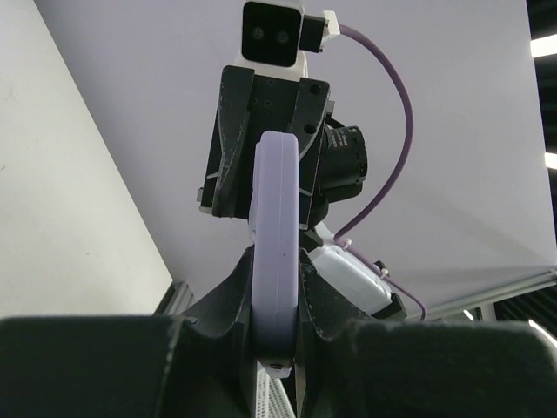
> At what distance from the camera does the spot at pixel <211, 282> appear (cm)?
85.7 cm
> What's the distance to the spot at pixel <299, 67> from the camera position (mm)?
254 mm
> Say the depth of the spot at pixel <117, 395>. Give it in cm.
2.9 cm
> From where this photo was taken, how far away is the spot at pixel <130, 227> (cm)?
71.1 cm
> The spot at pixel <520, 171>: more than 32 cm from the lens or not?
Yep
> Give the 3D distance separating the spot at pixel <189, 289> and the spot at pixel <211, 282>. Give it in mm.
60 mm
